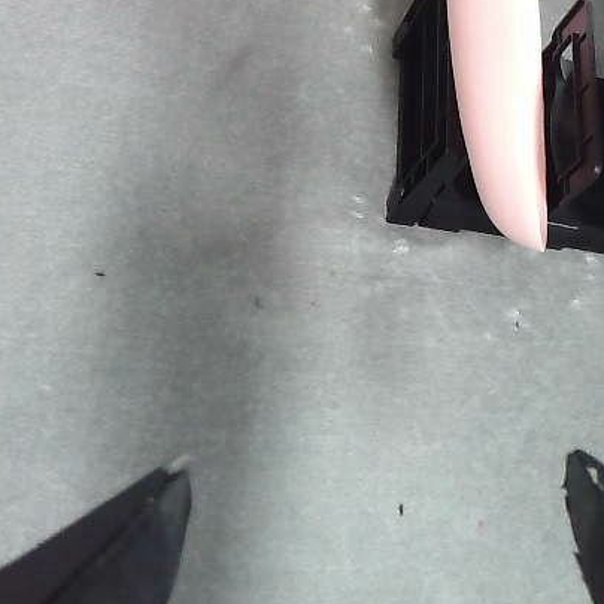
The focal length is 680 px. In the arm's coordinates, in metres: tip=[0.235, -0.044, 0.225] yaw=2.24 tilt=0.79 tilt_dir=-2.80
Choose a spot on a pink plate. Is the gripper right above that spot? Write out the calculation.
Pink plate: pixel (495, 94)
Going straight down, the gripper lands at: (243, 539)
Offset right in the picture: about 0.066 m
Offset up in the picture: about 0.152 m
Picture right, in the arm's axes = (cos(yaw), sin(yaw)) = (cos(2.24), sin(2.24)) = (-0.620, 0.784)
Picture up, in the arm's axes = (-sin(yaw), cos(yaw)) = (-0.784, -0.620)
Move = offset right * picture right + offset up * picture up = 0.066 * (-0.620, 0.784) + 0.152 * (-0.784, -0.620) = (-0.160, -0.042) m
Target = tip + move = (0.235, -0.044) + (-0.160, -0.042) = (0.075, -0.086) m
Distance to move = sqrt((-0.160)^2 + (-0.042)^2) = 0.165 m
Lined up (within 0.02 m)? 0.165 >= 0.02, so no
